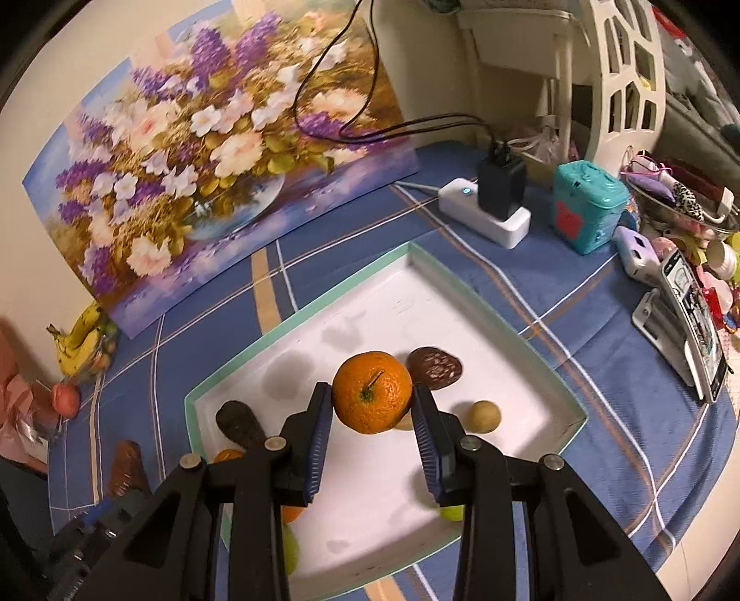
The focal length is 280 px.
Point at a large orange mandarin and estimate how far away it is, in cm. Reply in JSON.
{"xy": [371, 387], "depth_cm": 11.2}
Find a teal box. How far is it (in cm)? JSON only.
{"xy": [589, 203], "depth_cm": 20.6}
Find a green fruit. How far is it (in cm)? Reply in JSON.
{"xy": [456, 512], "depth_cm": 14.5}
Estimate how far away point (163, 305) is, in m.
0.385
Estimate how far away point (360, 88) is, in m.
0.302
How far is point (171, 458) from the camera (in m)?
0.245
